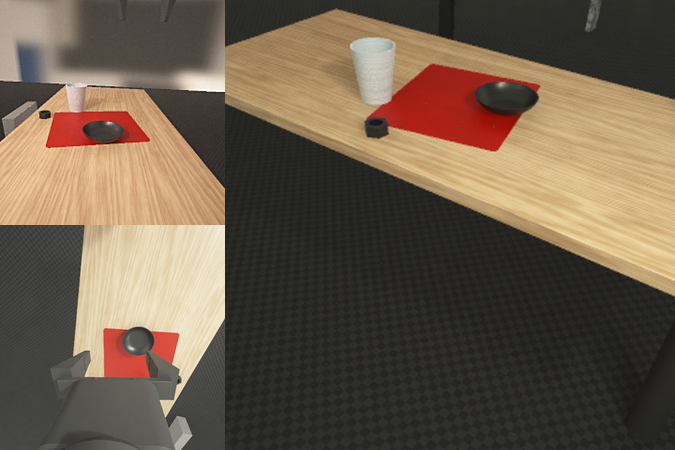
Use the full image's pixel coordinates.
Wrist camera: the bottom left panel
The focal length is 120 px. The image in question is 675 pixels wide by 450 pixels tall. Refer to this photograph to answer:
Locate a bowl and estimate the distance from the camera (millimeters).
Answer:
(138, 341), 475 millimeters

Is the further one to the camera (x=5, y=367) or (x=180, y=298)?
(x=5, y=367)

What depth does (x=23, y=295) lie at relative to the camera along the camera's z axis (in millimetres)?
1331

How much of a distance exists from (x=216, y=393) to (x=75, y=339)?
191.8 cm

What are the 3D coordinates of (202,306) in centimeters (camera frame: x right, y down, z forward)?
(31.5, -10.9, 39.4)

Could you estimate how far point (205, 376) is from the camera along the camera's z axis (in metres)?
1.377

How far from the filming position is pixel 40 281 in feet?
4.096

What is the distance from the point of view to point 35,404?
201.6 centimetres

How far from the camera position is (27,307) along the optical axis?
137.8cm

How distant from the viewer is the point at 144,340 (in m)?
0.469

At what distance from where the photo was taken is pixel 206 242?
12.90 inches

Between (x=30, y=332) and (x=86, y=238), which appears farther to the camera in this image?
(x=30, y=332)

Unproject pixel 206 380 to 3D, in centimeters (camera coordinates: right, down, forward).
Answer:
(117.6, 52.4, 139.1)

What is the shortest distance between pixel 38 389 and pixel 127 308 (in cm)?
200.8

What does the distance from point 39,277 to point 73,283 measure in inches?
13.40

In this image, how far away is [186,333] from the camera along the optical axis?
43.9cm

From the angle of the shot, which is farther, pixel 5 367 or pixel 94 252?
pixel 5 367

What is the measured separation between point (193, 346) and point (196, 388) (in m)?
1.410
